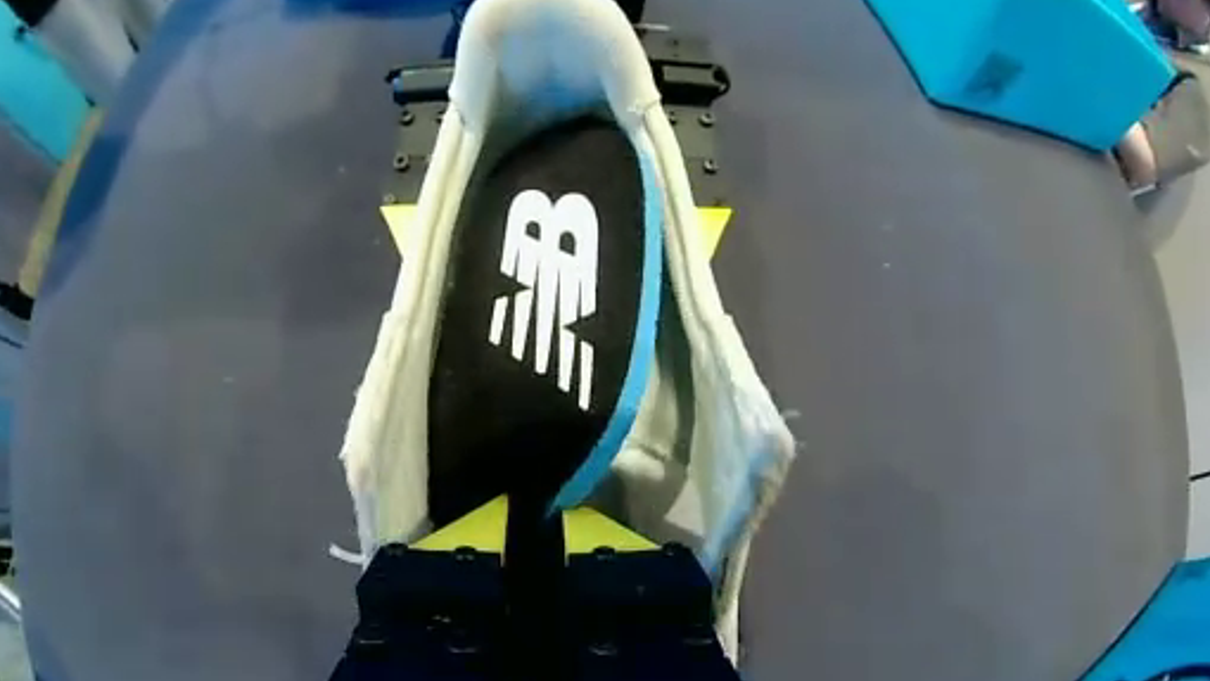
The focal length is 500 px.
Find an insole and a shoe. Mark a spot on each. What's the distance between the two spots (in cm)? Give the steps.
Insole: at (553, 276), depth: about 11.9 cm
Shoe: at (563, 366), depth: about 11.4 cm
Offset in the image plane: about 2.1 cm
Depth offset = 11.9 - 11.4 = 0.5 cm
Distance = sqrt(offset in the image plane^2 + depth offset^2) = sqrt(2.1^2 + 0.5^2) = 2.2 cm
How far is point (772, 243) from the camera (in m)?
0.21
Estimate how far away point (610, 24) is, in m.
0.10
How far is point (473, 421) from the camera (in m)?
0.12
